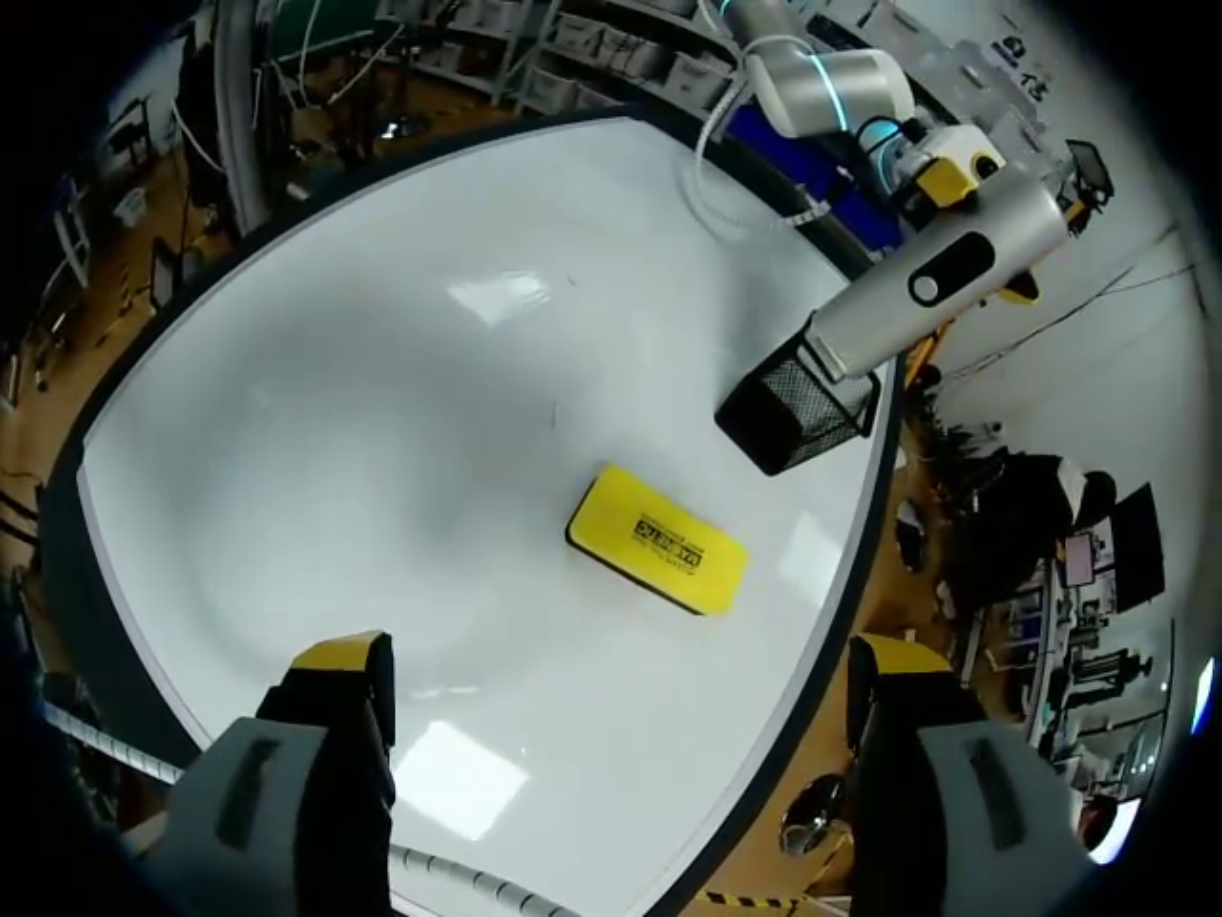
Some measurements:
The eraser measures 0.05 metres across.
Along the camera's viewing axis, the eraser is 0.22 metres out.
